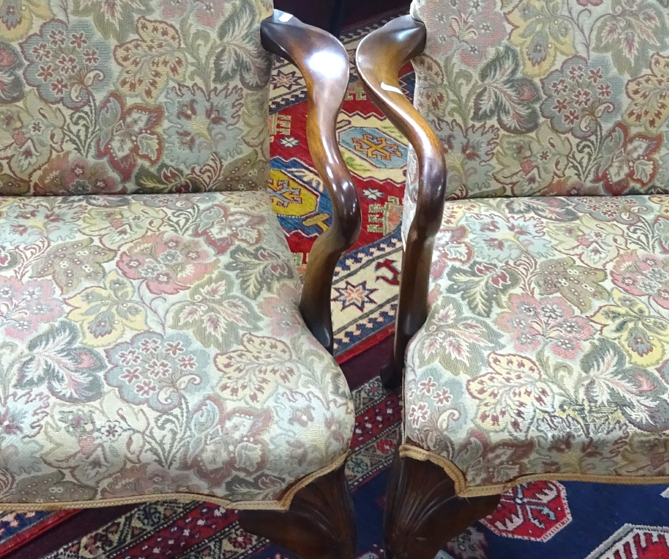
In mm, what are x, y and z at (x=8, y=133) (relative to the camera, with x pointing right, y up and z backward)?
(-394, 176, -1246)

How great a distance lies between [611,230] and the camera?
1.29 metres

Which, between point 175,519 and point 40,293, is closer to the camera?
point 40,293

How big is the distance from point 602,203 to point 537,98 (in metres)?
0.16

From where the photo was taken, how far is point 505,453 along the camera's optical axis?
41.5 inches

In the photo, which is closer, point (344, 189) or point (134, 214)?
point (344, 189)

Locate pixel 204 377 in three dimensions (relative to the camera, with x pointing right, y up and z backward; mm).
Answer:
(-127, -94, -1031)

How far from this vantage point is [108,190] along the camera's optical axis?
51.3 inches

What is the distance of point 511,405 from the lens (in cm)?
105

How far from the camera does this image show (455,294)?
1.17 meters

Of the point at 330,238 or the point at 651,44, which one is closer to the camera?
the point at 330,238

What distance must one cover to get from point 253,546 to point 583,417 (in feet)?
1.81

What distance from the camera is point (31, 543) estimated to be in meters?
1.40

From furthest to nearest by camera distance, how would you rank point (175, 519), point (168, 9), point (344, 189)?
point (175, 519), point (168, 9), point (344, 189)

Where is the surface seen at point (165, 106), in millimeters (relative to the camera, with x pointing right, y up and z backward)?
(-206, 212, -1260)

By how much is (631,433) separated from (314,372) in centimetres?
32

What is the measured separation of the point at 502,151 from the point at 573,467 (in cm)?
43

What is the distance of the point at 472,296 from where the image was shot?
1165 millimetres

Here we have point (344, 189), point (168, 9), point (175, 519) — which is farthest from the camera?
point (175, 519)

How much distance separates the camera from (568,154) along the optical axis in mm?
1346

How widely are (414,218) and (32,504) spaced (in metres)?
0.47

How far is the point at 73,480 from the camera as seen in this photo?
1.00 m

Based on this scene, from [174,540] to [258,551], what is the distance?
11 cm
